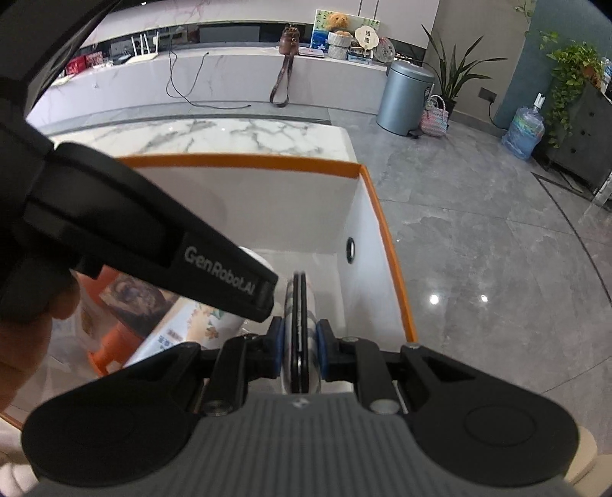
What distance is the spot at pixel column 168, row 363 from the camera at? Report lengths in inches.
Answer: 3.2
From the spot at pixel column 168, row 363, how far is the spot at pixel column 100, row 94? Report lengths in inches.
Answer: 78.8
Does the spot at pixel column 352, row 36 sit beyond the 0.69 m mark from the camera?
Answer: yes
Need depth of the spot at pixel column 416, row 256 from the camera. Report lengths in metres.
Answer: 0.867
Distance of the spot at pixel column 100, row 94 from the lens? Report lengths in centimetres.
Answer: 125.0
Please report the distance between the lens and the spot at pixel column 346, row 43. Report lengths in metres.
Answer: 1.261
